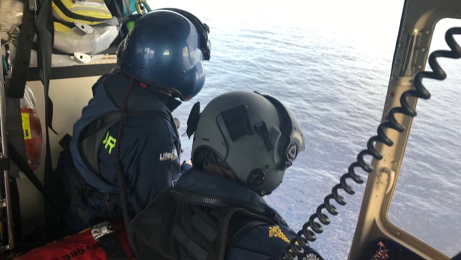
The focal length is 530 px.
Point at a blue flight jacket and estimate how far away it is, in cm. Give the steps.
Position in the image: (135, 146)
Opposite edges: (113, 217), (138, 81)
Span in the image = sqrt((138 - 113)**2 + (217 - 81)**2) = 138 px
Actual span ~ 42.0 cm
Depth = focal length * actual span / span in the image = 530 * 42.0 / 138 = 161.3 cm
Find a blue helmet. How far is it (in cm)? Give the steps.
Position in the image: (167, 52)
Opposite edges: (127, 36), (204, 68)
Span in the image = sqrt((204 - 127)**2 + (68 - 36)**2) = 83 px
Actual span ~ 26.4 cm
Depth = focal length * actual span / span in the image = 530 * 26.4 / 83 = 168.6 cm
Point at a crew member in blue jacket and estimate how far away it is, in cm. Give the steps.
Position in the image: (135, 119)
Opposite edges: (81, 229), (186, 12)
Span in the image = sqrt((186 - 81)**2 + (229 - 12)**2) = 241 px
Actual span ~ 75.3 cm
Depth = focal length * actual span / span in the image = 530 * 75.3 / 241 = 165.6 cm
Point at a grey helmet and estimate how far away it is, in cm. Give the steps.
Position in the image: (250, 136)
Opposite edges: (193, 109), (291, 161)
Span in the image = sqrt((291 - 193)**2 + (161 - 109)**2) = 111 px
Actual span ~ 27.3 cm
Depth = focal length * actual span / span in the image = 530 * 27.3 / 111 = 130.4 cm
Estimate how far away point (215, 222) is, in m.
1.176
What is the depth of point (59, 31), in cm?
180.9
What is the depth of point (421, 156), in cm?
231.6
